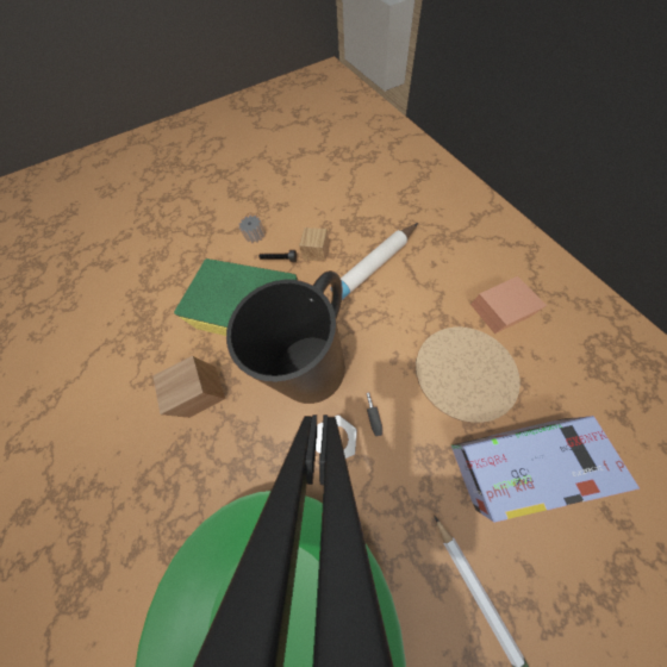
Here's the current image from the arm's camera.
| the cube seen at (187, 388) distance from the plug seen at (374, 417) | 6.4 inches |
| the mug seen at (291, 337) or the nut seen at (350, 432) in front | the nut |
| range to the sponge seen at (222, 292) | 9.4 inches |
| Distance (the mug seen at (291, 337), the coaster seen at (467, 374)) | 6.6 inches |
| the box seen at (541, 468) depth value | 6.4 inches |
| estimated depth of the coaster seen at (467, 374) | 8.5 inches |
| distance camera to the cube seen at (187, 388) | 8.0 inches |
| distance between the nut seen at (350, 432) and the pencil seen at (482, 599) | 5.2 inches |
